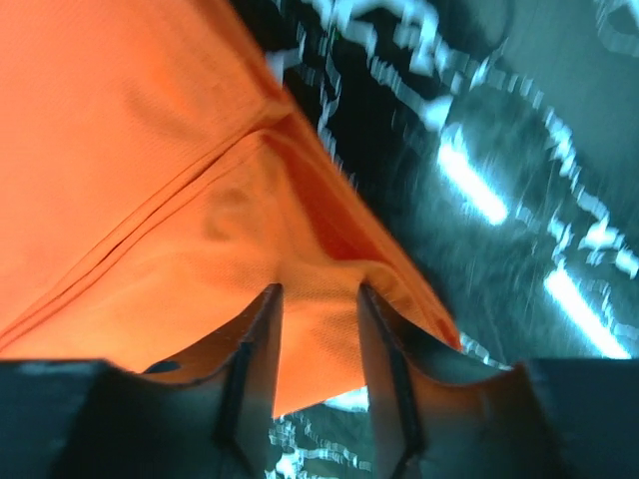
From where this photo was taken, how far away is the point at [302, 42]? I'd say 10.9 cm.
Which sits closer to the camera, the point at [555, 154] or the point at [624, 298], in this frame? The point at [555, 154] is nearer.
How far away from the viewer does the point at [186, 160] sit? Its depth is about 12.9 cm.
